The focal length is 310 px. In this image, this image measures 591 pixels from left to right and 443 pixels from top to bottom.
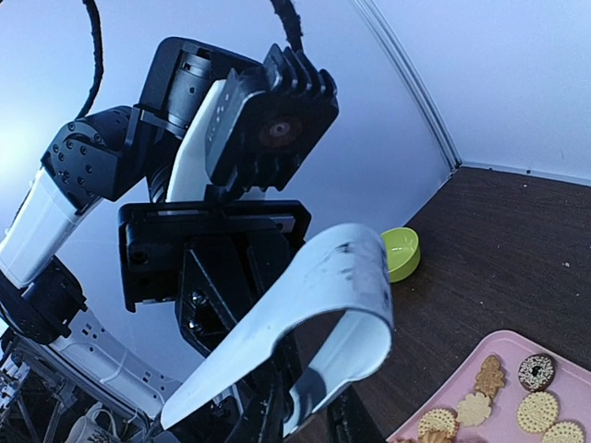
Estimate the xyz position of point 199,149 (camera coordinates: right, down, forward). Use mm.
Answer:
(-43, -30, 126)

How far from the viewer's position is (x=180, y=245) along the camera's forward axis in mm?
125

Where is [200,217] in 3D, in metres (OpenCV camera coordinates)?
(-0.045, -0.001, 0.137)

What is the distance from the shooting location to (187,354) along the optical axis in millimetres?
623

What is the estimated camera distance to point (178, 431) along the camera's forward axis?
1.197 feet

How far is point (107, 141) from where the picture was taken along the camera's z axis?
178 millimetres

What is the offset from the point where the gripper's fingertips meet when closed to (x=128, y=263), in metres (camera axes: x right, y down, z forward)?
(-0.073, -0.036, 0.025)

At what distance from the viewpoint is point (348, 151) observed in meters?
0.637

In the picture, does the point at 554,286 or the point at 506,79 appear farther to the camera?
the point at 506,79

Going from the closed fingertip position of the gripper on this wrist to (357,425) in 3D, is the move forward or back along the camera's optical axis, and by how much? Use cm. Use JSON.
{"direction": "back", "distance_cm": 3.2}

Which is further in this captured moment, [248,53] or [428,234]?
[428,234]

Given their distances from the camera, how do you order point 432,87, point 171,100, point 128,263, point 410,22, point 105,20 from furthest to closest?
1. point 432,87
2. point 410,22
3. point 105,20
4. point 171,100
5. point 128,263

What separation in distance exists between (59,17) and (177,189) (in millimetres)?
594

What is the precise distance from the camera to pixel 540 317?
307 millimetres

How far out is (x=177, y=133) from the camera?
0.581 feet

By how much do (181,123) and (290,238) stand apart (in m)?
0.096

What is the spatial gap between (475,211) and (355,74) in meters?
0.370

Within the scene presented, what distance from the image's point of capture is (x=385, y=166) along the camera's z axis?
0.674m

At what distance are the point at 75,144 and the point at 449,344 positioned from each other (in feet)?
1.538

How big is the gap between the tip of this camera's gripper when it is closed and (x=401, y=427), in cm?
32.4

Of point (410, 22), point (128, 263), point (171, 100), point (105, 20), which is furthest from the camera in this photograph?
point (410, 22)

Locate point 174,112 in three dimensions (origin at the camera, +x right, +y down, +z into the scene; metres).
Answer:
(-0.077, -0.066, 0.175)

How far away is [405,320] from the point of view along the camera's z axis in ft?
1.501

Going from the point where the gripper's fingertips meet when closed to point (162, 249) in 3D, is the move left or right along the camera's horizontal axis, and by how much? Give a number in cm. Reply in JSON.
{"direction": "left", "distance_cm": 5.9}

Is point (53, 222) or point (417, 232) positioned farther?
point (417, 232)

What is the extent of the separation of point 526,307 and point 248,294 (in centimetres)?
39.7

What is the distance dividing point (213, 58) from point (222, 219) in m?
0.095
